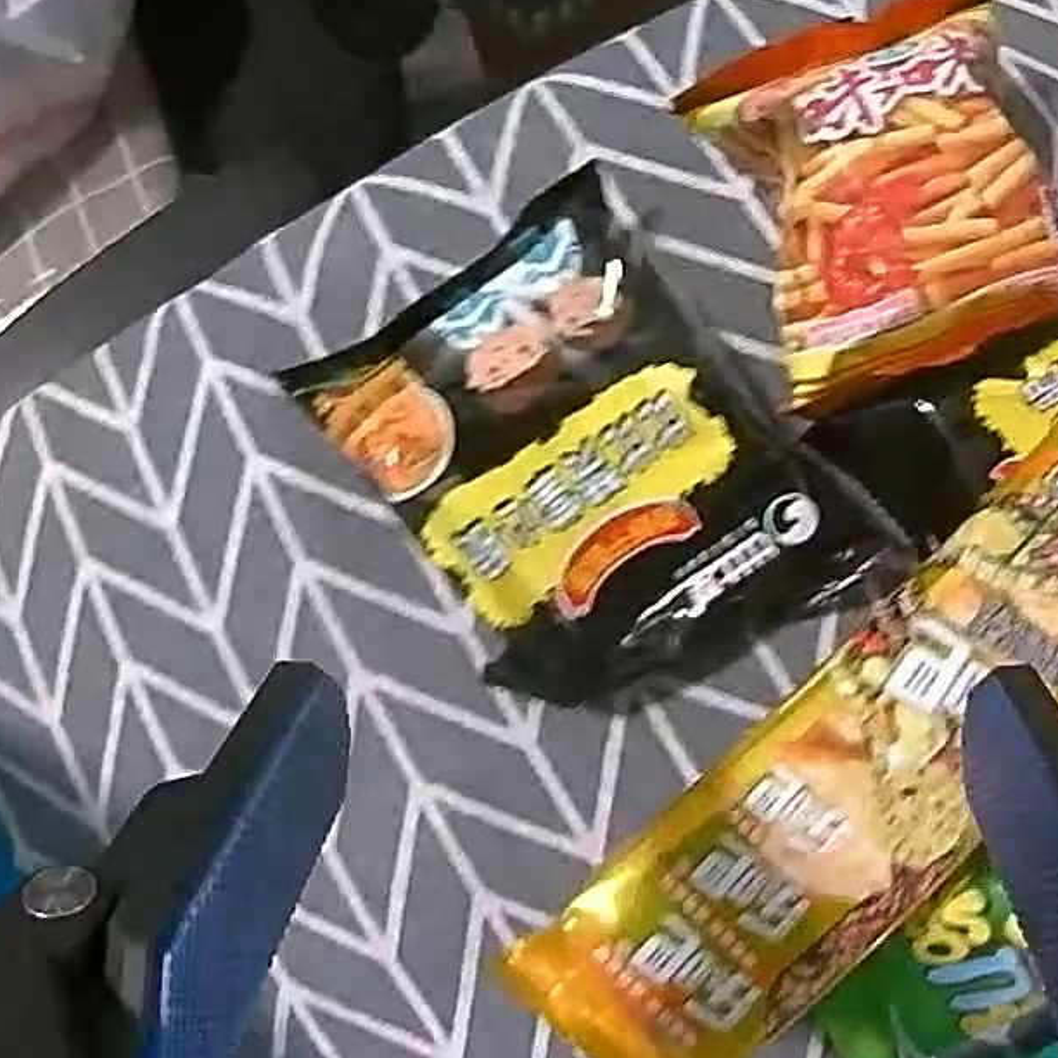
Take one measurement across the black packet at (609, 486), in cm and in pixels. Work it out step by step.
True span ≈ 10.0 cm
Endpoints: (460, 275), (731, 658)
Span in pixels = √((731 - 460)² + (658 - 275)²) = 469 px
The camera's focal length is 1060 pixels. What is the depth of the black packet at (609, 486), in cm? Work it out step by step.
Depth = focal length · true span / span in pixels = 1060 · 10.0 / 469 = 22.6 cm
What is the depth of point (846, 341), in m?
0.208
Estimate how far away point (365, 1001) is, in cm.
20.8
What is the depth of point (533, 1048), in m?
0.204
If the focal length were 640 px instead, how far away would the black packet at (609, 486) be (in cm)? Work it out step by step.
Depth = focal length · true span / span in pixels = 640 · 10.0 / 469 = 13.6 cm
